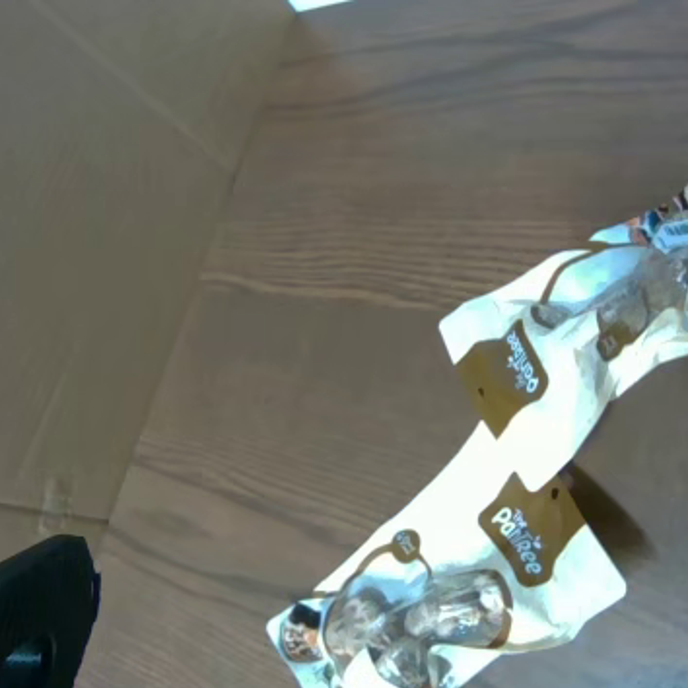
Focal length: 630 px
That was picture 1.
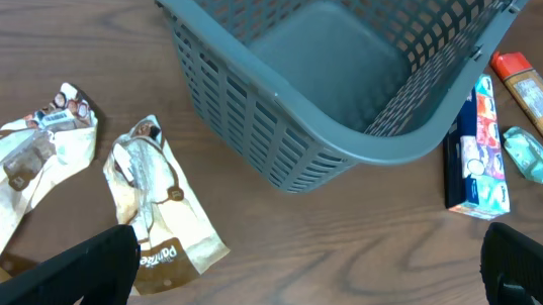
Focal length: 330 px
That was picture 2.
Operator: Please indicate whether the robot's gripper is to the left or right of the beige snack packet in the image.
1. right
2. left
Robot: 1
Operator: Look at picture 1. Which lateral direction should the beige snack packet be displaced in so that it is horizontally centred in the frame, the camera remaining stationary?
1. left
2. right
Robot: 1
